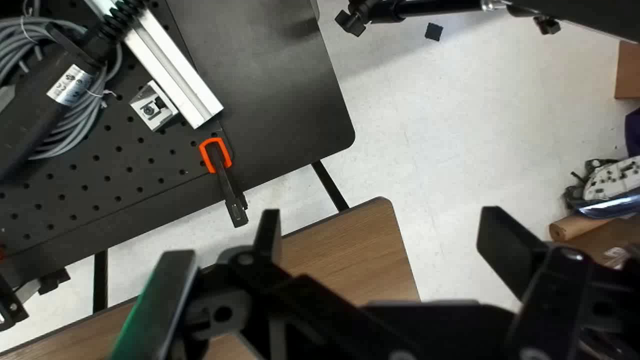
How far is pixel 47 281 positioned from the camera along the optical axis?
46.1cm

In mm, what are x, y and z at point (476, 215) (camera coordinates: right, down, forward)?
(640, 141, 1507)

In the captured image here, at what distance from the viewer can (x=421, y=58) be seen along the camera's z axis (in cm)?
132.3

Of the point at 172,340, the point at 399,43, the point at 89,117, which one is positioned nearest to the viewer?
the point at 172,340

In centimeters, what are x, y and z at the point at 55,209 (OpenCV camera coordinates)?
(-28.8, 3.1, 40.0)

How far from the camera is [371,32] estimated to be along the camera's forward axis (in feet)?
4.166

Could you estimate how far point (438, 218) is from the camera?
58.09 inches

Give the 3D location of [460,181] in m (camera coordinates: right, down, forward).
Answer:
(0.558, 0.001, 1.459)

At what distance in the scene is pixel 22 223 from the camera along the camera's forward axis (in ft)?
1.294

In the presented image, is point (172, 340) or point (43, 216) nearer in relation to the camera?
point (172, 340)

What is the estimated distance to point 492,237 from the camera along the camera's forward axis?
151mm

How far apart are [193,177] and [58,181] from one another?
0.139 meters

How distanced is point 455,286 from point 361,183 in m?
0.635

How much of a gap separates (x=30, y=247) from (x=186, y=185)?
0.177m

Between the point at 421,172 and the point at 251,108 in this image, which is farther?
the point at 421,172

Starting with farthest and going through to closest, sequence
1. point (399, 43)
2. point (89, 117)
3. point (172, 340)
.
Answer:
point (399, 43) > point (89, 117) > point (172, 340)

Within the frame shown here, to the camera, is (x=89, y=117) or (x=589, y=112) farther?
(x=589, y=112)

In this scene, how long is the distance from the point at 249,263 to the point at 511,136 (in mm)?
1576

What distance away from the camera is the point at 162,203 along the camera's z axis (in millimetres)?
425

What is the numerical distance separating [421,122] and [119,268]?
3.979 ft

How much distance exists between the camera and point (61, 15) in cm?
35.5

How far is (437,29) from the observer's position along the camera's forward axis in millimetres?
1316

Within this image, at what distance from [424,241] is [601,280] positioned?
1.431 metres
